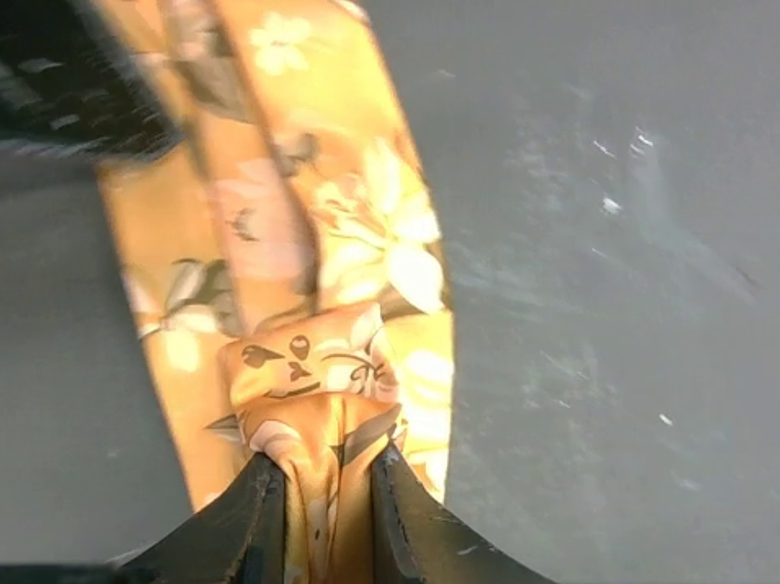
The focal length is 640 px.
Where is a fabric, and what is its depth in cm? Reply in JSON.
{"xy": [279, 240], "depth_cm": 15.5}
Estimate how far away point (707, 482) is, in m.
0.156
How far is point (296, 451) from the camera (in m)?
0.126
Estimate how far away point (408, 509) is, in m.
0.102
